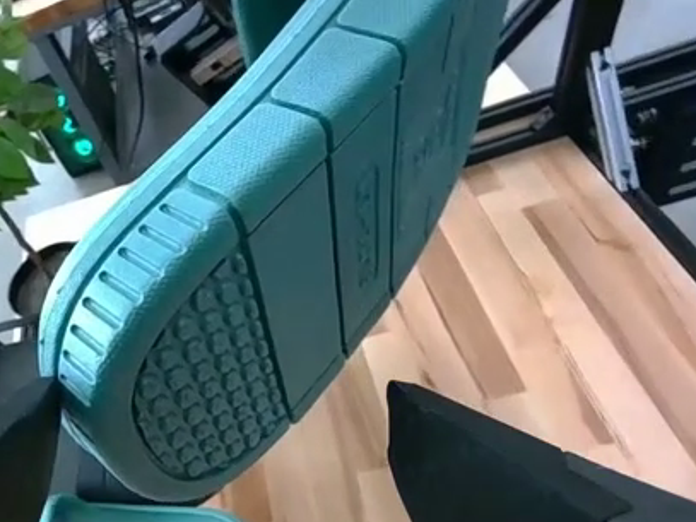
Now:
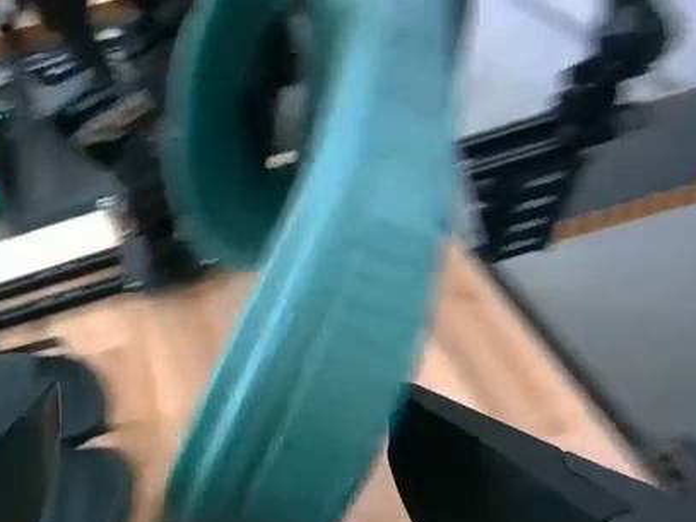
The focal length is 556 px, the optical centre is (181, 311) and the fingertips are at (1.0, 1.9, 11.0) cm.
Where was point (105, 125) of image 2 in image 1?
[220, 60]
